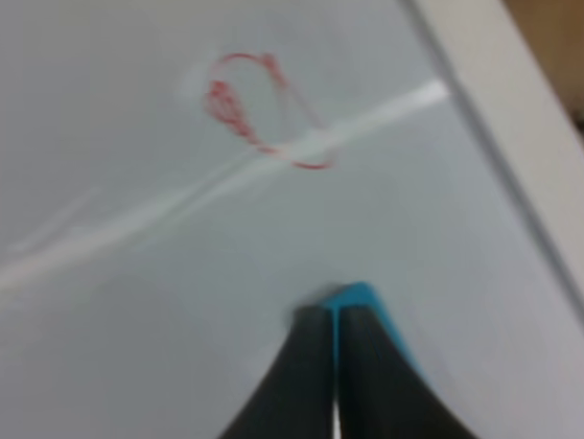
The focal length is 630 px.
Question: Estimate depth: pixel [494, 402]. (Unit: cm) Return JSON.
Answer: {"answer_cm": 41.2}

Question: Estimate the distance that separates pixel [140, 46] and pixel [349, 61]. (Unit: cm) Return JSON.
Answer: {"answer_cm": 13.6}

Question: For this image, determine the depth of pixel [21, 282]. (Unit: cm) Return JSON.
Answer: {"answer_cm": 34.1}

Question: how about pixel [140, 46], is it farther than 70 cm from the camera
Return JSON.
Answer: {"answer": false}

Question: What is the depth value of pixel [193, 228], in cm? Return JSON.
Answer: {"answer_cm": 37.1}

